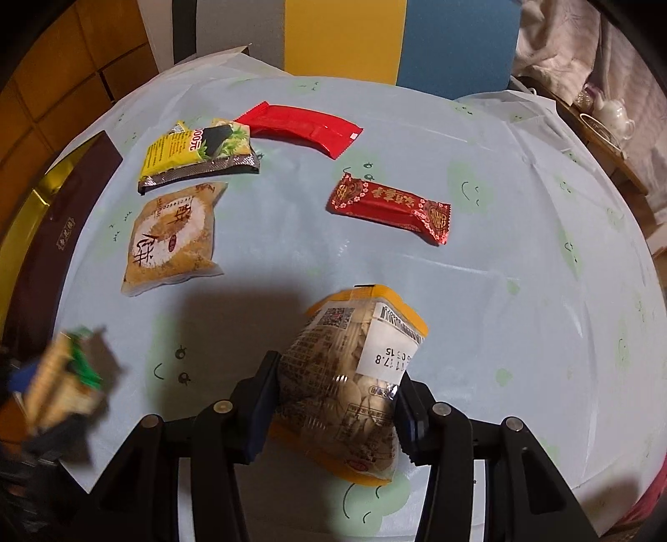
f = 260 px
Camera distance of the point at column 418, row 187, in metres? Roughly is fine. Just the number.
0.18
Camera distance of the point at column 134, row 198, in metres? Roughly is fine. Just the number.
0.18
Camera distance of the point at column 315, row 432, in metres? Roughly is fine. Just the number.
0.09
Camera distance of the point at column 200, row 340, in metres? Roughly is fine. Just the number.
0.13
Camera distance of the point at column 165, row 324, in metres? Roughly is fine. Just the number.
0.13
